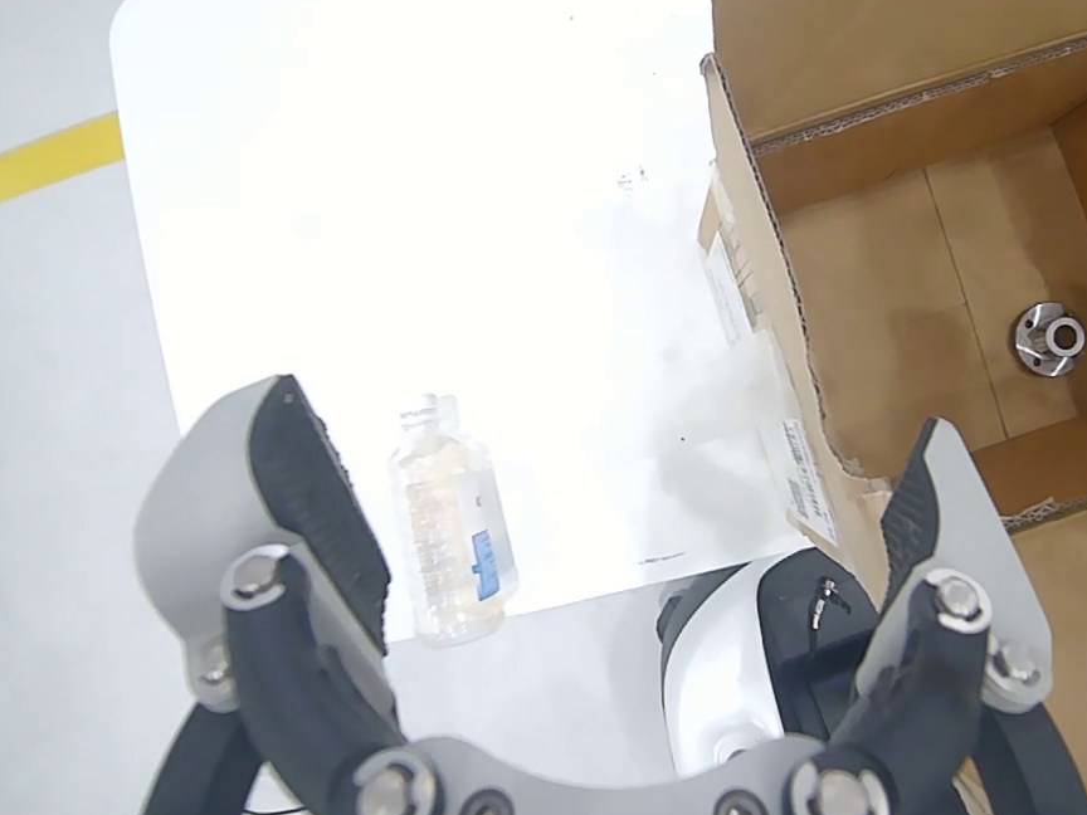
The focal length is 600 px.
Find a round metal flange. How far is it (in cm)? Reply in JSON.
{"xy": [1048, 336], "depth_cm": 43.6}
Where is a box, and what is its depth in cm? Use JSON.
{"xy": [975, 64], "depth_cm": 30.4}
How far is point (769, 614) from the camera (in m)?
0.833
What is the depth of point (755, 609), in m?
0.765
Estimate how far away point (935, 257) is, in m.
0.462
